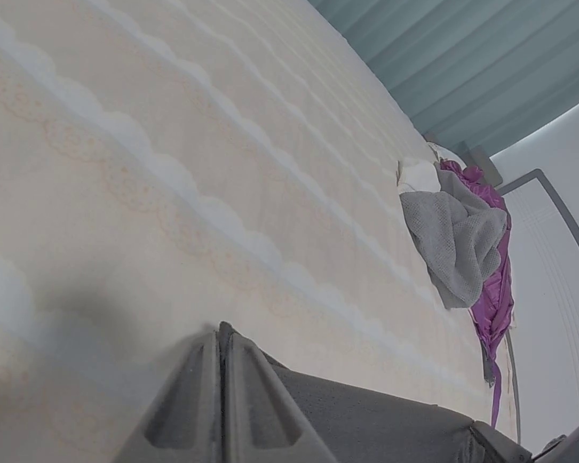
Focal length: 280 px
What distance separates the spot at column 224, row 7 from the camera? 23.3 centimeters
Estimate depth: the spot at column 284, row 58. 28.2 centimeters
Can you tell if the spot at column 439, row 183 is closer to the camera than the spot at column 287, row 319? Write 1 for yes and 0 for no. 0
